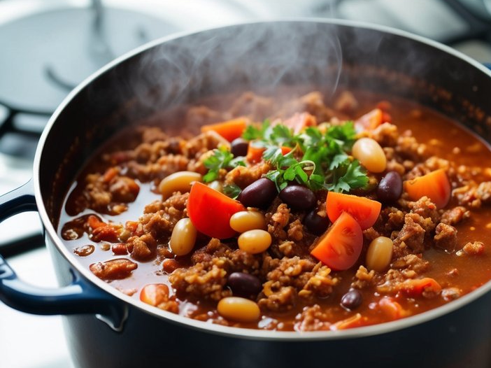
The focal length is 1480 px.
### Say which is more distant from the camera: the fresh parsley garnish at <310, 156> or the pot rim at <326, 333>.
Looks like the fresh parsley garnish.

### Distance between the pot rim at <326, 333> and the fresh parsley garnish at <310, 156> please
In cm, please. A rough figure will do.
Straight line: 15 cm.

